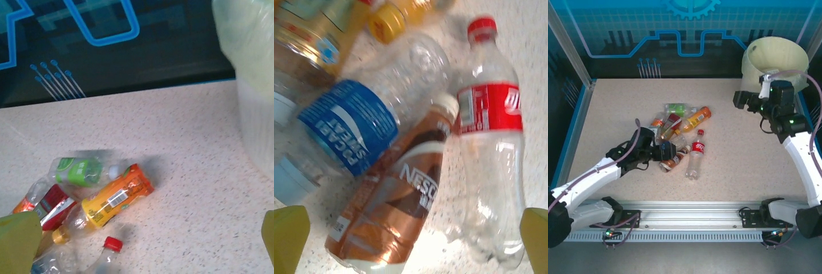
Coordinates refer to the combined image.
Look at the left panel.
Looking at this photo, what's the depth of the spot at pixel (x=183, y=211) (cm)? 39 centimeters.
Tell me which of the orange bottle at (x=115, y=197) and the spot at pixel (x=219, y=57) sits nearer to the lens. The orange bottle at (x=115, y=197).
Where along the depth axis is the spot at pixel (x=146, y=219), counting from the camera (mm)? 405 millimeters.
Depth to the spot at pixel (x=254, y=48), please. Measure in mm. 189 millimeters.
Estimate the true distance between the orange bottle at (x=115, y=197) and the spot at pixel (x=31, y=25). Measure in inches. 17 inches.
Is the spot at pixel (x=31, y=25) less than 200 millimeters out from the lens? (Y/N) N.
